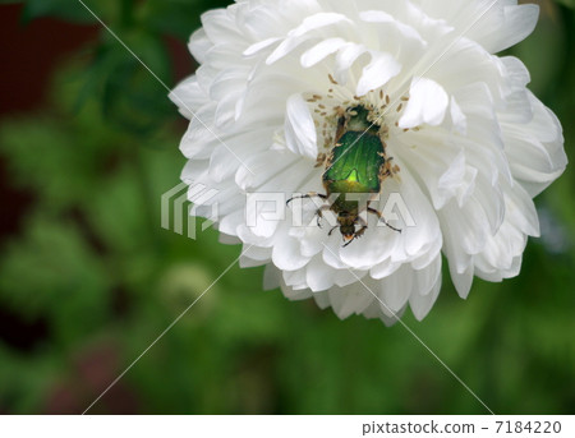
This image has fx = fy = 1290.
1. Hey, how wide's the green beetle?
0.008 m
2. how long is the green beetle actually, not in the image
0.018 m
